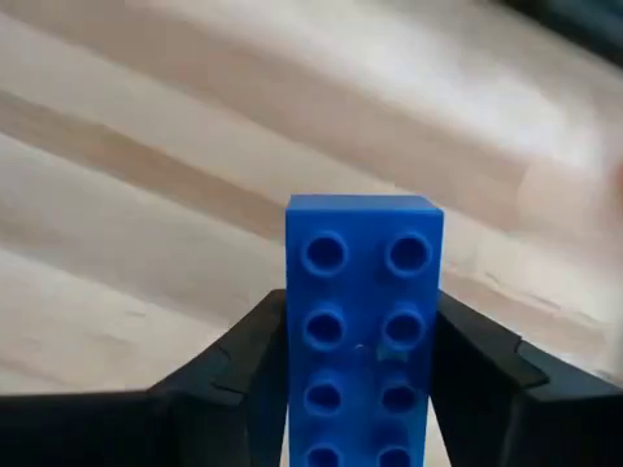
deeper of the spot at pixel (43, 266) and the spot at pixel (392, 282) = The spot at pixel (43, 266)
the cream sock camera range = Not visible
the long blue block or the spot at pixel (96, 48) nearer camera = The long blue block
